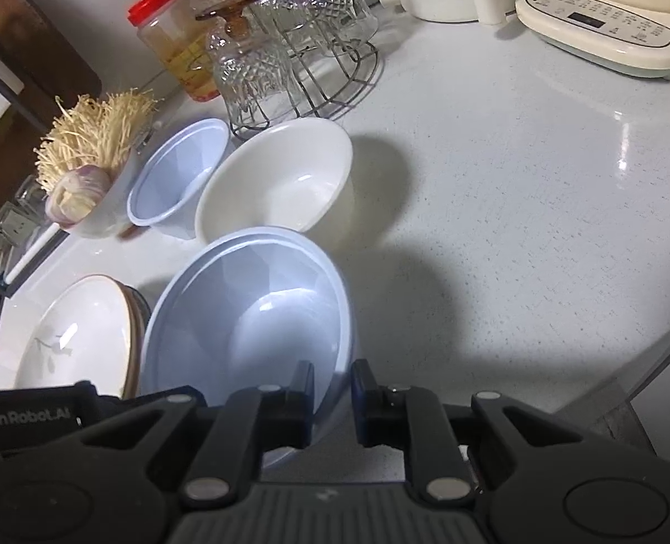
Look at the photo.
Seen from the camera, the point at column 364, row 528 lies at a depth of 0.048 m.
The depth at the point at column 611, row 337 is 0.168 m.
Measured from the camera, the point at column 173, row 313 is 0.187 m away.
The point at column 521, row 387 has a depth from the camera of 0.179 m.
